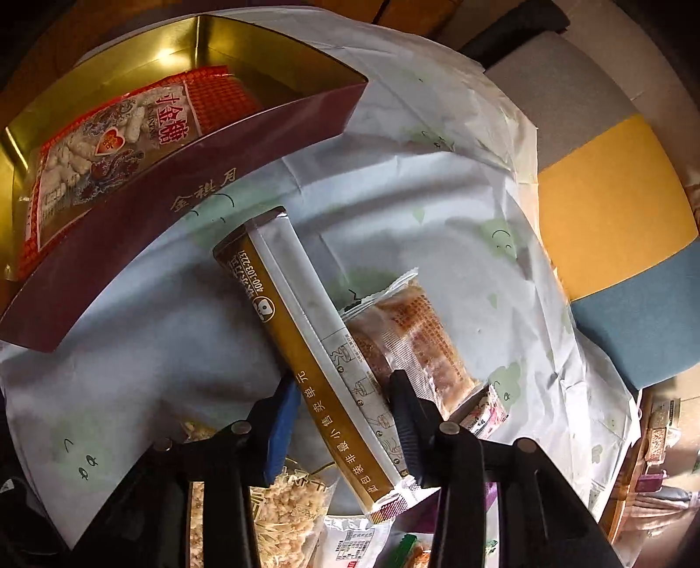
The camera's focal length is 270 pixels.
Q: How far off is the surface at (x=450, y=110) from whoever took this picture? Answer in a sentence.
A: That's 26.0 cm.
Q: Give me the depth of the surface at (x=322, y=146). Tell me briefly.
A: 16.7 cm, roughly.
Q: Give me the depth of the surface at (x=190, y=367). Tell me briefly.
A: Close to 11.3 cm.
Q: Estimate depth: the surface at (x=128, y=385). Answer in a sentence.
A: It's about 9.9 cm away.
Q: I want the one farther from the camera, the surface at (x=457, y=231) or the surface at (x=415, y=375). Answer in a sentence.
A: The surface at (x=457, y=231) sits farther back.
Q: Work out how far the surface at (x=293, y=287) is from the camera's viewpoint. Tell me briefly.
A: 11.8 cm, roughly.
